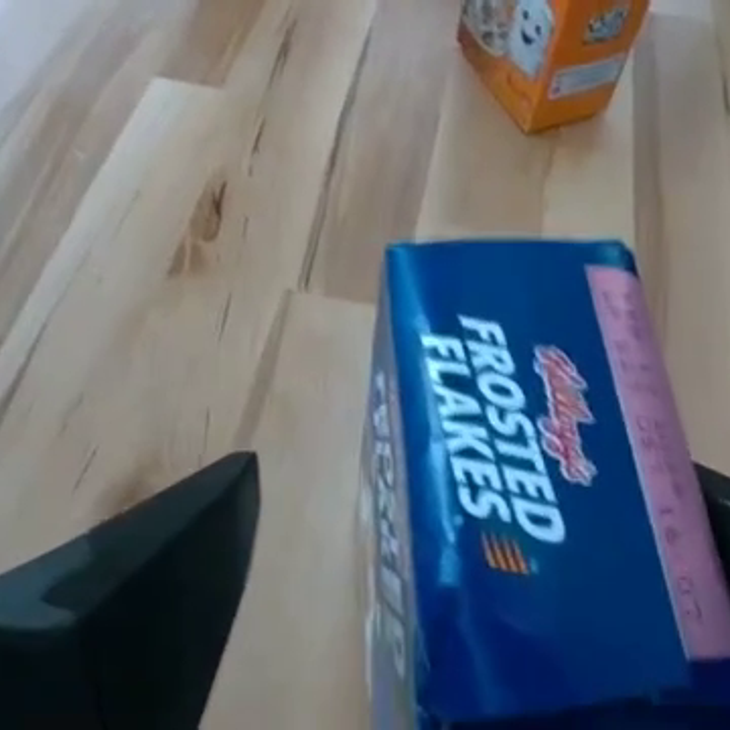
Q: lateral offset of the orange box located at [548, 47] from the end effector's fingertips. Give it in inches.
I'd say 1.9 inches right.
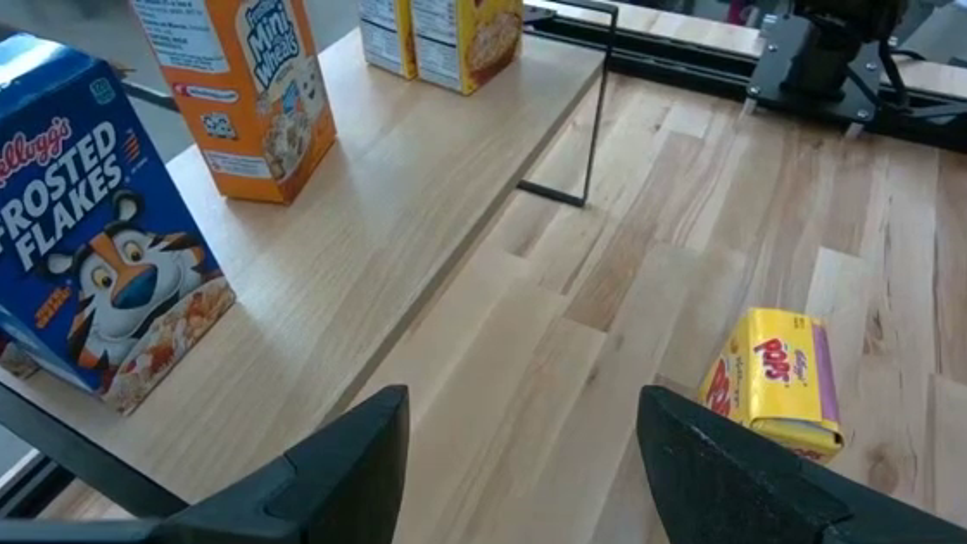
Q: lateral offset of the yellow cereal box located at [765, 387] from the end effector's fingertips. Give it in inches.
I'd say 4.8 inches right.
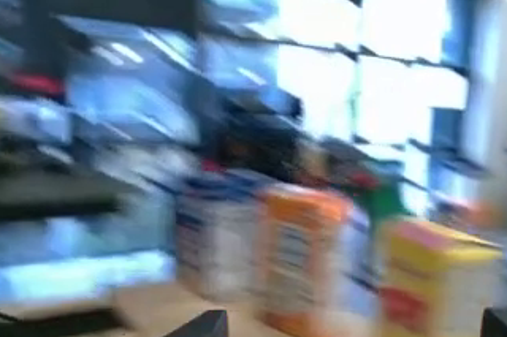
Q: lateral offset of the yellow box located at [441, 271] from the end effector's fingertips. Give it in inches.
I'd say 2.5 inches right.
